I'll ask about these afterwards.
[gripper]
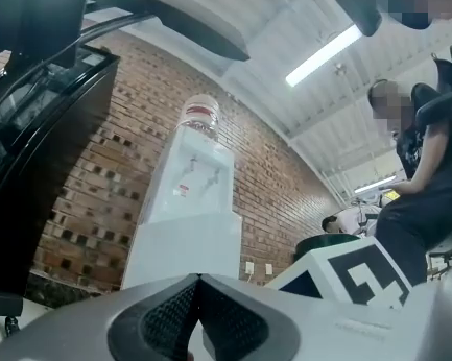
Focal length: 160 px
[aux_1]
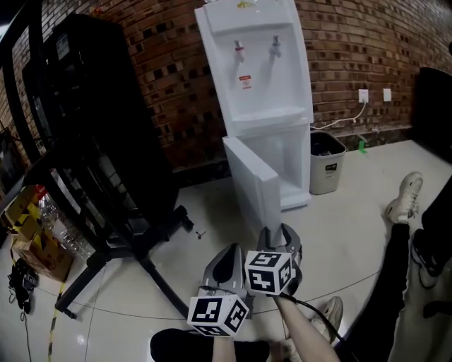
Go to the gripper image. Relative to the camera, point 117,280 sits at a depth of 1.7 feet.
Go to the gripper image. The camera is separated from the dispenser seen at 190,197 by 1.8 feet.
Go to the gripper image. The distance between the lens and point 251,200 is 4.6 feet.
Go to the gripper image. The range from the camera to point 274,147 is 7.4 feet.
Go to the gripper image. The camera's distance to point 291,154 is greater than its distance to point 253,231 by 4.8 feet.
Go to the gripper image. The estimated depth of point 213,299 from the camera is 0.3 feet.
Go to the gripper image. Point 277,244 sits 4.7 feet from the camera.
